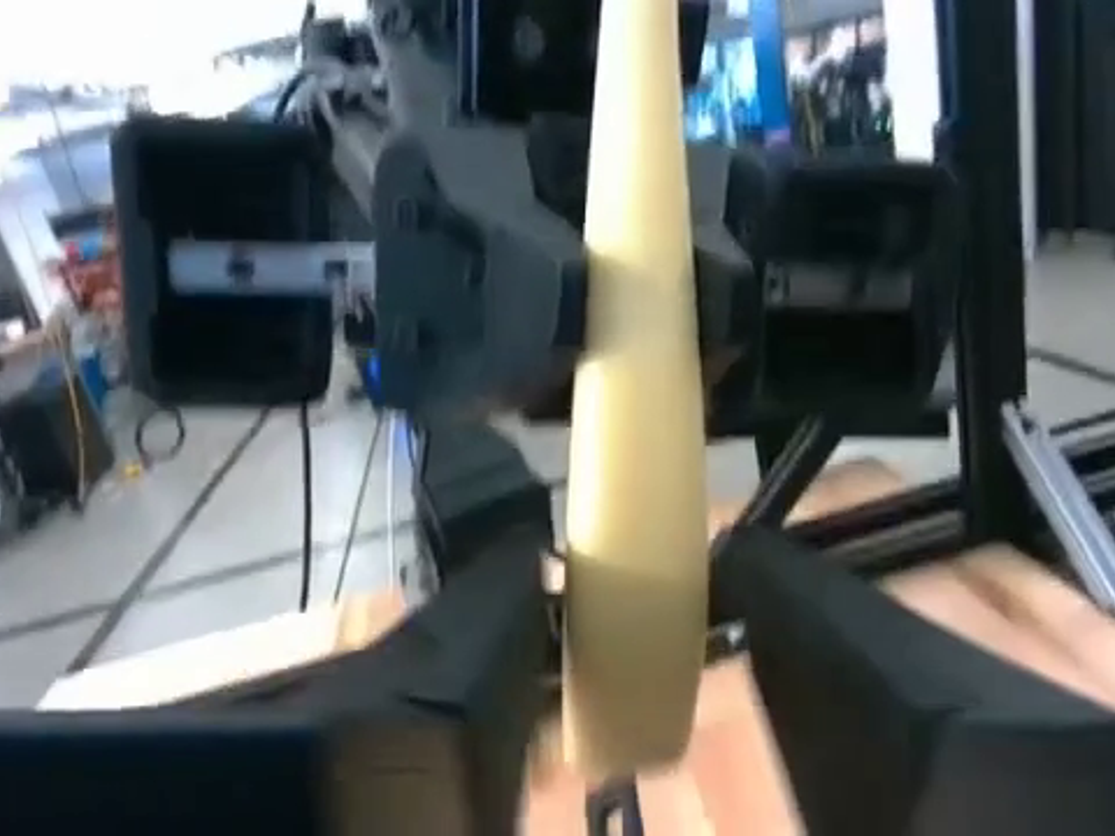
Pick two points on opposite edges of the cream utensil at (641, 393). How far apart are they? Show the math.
True size ≈ 1.7 cm
Endpoints: (574, 392), (702, 394)
Size in the image = √((702 - 574)² + (394 - 392)²) = 128 px
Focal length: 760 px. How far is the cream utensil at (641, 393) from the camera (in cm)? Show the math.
Depth = focal length · true size / size in the image = 760 · 1.7 / 128 = 10.1 cm
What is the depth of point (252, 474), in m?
3.60
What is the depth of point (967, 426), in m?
0.52
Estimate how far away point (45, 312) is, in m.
4.24
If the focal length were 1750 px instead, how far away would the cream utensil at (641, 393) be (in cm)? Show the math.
Depth = focal length · true size / size in the image = 1750 · 1.7 / 128 = 23.2 cm
